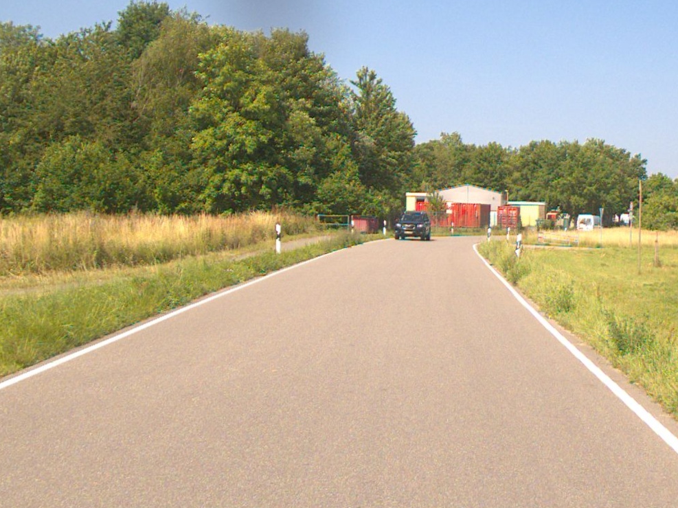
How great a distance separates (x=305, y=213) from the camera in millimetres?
77148

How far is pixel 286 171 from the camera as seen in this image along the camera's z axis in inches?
3001

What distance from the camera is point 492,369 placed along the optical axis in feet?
36.2

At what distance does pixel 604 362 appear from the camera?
11.9 m

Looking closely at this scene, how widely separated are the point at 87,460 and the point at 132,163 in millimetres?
70325

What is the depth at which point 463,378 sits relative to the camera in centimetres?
1048

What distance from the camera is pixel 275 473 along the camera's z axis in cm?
674

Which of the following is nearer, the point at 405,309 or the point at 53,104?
the point at 405,309

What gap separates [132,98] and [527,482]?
76.5 metres

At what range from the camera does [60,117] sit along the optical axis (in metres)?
75.8

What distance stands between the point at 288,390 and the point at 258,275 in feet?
58.8

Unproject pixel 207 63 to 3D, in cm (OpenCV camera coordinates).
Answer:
(-892, -1249, 7730)

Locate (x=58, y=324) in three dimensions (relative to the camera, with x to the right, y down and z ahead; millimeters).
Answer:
(-3170, 759, 13116)

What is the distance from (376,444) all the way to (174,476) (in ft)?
4.65

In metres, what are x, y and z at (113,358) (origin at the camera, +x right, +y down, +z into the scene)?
(-2.37, 1.04, 12.16)

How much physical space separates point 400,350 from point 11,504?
6.81 meters

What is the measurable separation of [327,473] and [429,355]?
5511 millimetres

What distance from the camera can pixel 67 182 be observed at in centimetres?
7122

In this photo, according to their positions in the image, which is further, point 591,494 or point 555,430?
point 555,430

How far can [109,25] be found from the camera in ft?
265

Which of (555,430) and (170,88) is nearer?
(555,430)

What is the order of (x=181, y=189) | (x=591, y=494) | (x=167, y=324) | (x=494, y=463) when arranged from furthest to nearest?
(x=181, y=189), (x=167, y=324), (x=494, y=463), (x=591, y=494)

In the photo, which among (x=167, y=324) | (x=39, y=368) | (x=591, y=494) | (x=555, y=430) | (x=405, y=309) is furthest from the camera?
(x=405, y=309)
